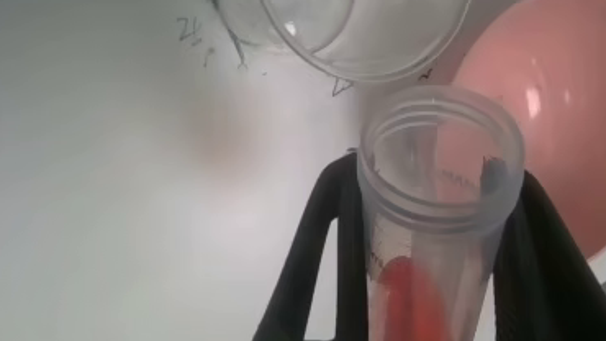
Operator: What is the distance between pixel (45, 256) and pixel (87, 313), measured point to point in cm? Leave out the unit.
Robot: 3.6
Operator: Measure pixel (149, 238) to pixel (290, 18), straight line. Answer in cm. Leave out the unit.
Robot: 13.2
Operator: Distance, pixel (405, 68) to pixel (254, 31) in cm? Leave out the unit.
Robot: 8.2
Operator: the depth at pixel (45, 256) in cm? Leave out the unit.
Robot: 27.1
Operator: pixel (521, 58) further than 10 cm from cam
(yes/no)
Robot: yes
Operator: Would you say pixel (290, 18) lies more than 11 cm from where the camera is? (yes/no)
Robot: yes
